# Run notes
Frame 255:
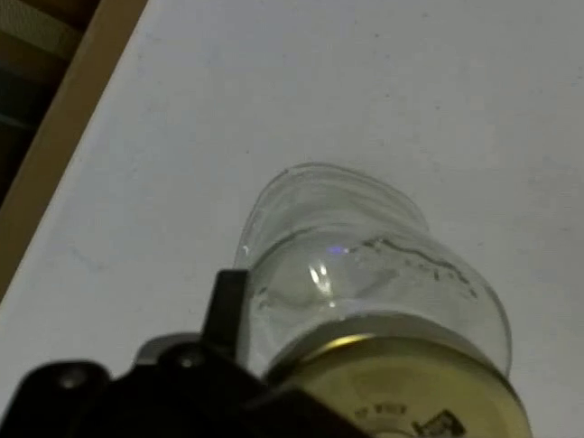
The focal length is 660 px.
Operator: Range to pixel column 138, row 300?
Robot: 32.1 cm
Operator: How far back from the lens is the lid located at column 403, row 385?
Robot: 13.9 cm
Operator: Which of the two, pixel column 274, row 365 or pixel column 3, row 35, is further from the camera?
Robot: Pixel column 3, row 35
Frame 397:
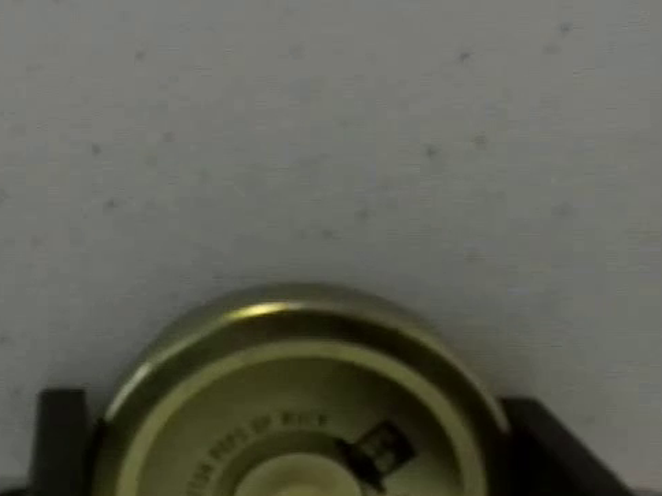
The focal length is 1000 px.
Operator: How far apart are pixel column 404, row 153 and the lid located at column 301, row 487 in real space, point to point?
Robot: 5.3 cm
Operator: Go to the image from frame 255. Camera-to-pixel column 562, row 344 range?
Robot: 33.0 cm
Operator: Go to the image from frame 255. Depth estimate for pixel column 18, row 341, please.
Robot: 32.6 cm
